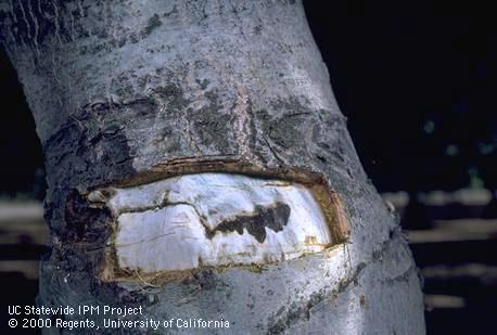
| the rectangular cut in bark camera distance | 70.7 centimetres |
